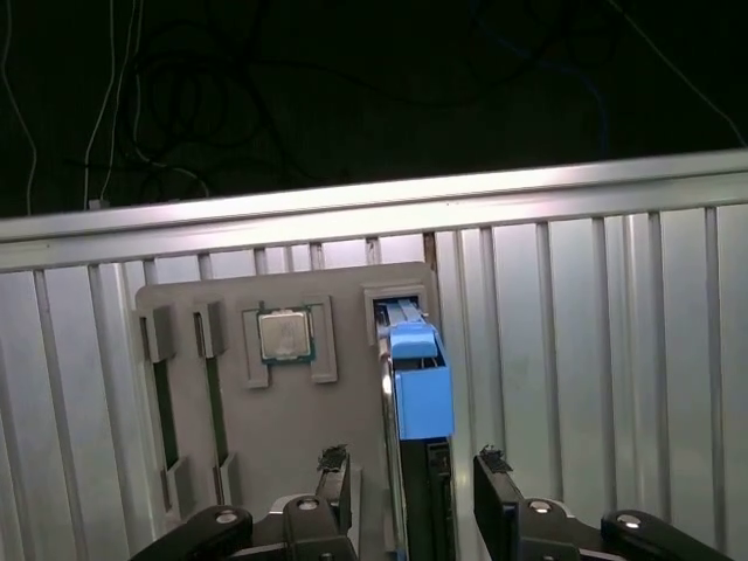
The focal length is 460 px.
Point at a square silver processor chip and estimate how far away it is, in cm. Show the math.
Position in the image: (284, 327)
Edges: (283, 309), (287, 360)
Size in the image = √((287 − 283)² + (360 − 309)²) = 51 px
Real size ≈ 3.4 cm
Depth = focal length × real size ÷ size in the image = 460 × 3.4 ÷ 51 = 30.7 cm
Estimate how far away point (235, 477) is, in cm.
31.9
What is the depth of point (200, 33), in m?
1.112
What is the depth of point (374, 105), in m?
1.123
